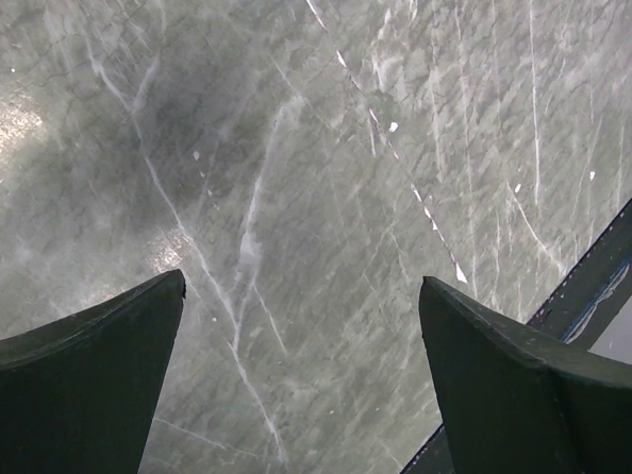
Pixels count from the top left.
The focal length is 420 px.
Q1. Of point <620, 473> and point <83, 382>, which is a longer way from the camera?
A1. Point <83, 382>.

Q2. Can you tell if point <430, 333> is more than 200mm away from the camera? (Y/N)
A2. N.

Q3. Relative to the camera, is point <397, 376> farther off than point <211, 369>? (Y/N)
A3. Y.

Q4. What is the distance between point <95, 292> and point <466, 233>, measured point to point?
A4. Approximately 262mm.

Q5. Using depth, how far is point <397, 376> from point <83, 382>?
A5. Approximately 284mm.

